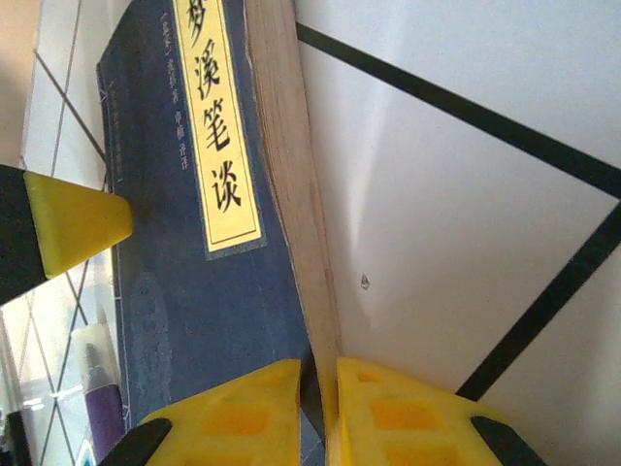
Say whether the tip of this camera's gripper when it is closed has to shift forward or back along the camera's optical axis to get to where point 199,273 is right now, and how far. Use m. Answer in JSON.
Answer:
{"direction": "forward", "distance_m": 0.034}

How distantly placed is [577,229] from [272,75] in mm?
79

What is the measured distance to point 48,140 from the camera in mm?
297

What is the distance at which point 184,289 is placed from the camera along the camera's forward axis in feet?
0.443

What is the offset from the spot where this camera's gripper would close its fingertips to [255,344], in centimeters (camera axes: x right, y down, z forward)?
(-1.8, -0.4, 1.6)

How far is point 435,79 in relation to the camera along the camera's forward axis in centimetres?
8.0

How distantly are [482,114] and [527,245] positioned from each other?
26 millimetres

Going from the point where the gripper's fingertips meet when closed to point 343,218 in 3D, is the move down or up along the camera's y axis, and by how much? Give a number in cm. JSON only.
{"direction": "up", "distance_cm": 3.9}

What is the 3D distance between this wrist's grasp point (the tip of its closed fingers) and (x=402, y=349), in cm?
2.2

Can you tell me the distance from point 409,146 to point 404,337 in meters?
0.043

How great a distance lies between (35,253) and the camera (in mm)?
121

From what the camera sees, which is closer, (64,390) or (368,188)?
(368,188)

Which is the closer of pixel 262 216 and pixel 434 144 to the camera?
pixel 434 144

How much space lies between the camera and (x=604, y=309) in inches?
2.40

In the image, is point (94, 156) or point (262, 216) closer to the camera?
point (262, 216)

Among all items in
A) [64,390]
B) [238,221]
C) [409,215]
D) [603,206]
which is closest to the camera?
[603,206]

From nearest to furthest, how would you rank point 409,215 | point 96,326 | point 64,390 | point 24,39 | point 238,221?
point 409,215 < point 238,221 < point 96,326 < point 64,390 < point 24,39

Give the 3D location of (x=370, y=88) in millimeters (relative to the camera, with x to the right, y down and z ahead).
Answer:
(14, -35, 91)

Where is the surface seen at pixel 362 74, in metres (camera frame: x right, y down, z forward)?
(0.013, -0.040, 0.093)

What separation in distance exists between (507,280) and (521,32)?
4.5 cm

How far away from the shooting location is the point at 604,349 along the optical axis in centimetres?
6.1

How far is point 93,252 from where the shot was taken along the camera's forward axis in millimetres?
137

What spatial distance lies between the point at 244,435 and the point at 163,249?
99 mm

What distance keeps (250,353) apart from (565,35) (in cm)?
10.2

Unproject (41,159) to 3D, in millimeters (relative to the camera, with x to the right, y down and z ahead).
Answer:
(-222, -64, 313)

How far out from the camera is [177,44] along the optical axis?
0.132 metres

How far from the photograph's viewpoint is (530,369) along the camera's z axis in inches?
2.70
